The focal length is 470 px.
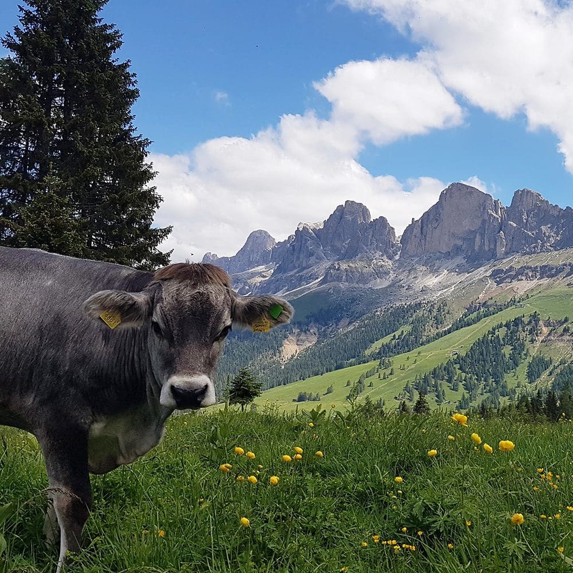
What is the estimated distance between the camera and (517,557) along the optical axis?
3328mm

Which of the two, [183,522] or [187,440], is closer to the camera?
[183,522]

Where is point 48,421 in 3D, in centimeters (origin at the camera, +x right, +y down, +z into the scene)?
(-217, 123, 430)

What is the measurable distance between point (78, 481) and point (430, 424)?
536cm

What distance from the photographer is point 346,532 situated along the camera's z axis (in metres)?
4.13

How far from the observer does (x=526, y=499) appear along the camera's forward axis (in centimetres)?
450

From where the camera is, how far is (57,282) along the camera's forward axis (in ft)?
16.7

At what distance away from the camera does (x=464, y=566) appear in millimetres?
3156

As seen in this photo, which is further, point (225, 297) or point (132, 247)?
point (132, 247)

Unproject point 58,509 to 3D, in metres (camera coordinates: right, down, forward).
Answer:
(-1.96, 1.92, 4.07)

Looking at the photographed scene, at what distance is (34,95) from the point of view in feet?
79.0

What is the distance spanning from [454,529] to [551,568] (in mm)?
968

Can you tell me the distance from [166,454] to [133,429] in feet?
5.87

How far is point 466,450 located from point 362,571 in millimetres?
2968

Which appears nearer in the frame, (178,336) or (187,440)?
(178,336)

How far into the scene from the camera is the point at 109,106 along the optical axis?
26453 mm

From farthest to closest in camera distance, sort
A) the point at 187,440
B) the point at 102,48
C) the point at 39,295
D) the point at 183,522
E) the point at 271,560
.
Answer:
the point at 102,48 > the point at 187,440 > the point at 39,295 > the point at 183,522 > the point at 271,560

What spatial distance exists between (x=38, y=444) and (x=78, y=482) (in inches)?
145

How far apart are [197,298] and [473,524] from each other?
2995 millimetres

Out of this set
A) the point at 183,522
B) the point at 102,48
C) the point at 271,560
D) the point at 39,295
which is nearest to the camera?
the point at 271,560

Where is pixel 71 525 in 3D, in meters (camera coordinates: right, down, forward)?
(-1.87, 2.08, 4.10)

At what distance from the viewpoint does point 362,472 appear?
5.46 meters

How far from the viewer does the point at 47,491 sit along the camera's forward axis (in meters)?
4.45
